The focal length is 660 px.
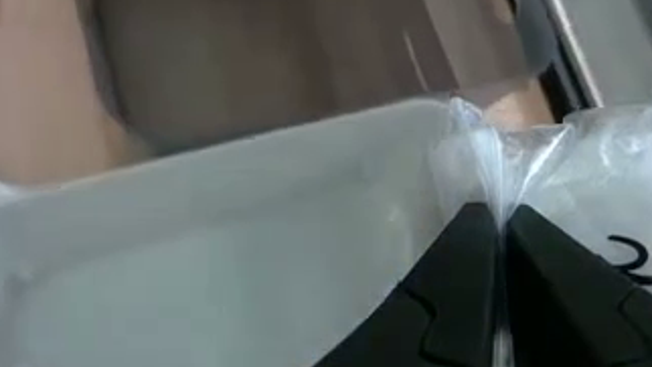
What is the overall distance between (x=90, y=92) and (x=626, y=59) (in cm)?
153.9

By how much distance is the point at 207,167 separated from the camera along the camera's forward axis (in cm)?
26.5

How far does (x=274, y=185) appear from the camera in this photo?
11.55 inches

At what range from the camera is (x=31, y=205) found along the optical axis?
0.916 feet

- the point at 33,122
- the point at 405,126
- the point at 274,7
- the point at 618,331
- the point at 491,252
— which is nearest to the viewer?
the point at 618,331

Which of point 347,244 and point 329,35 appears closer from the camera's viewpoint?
point 347,244

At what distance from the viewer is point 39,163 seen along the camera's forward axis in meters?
0.30

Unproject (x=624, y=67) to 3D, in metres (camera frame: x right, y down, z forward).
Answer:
(0.749, -0.288, 1.549)

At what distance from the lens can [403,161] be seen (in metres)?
0.30

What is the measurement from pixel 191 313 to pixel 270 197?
0.06 m

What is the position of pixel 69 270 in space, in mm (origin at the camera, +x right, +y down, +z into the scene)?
(-101, 34, 292)

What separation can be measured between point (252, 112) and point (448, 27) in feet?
0.42

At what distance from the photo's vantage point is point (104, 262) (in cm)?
29.5

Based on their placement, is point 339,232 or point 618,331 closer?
point 618,331

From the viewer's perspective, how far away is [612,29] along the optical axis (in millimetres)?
1587

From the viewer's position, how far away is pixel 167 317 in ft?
0.96

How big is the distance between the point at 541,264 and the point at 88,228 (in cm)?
24.6

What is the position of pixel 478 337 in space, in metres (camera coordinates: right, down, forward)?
(0.015, 0.015, 0.064)

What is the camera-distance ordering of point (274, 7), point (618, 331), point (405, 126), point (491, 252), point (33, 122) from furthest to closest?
point (274, 7) → point (33, 122) → point (405, 126) → point (491, 252) → point (618, 331)

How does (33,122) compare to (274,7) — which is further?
(274,7)

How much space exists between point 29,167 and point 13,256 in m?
0.04

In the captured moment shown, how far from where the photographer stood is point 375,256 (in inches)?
12.51
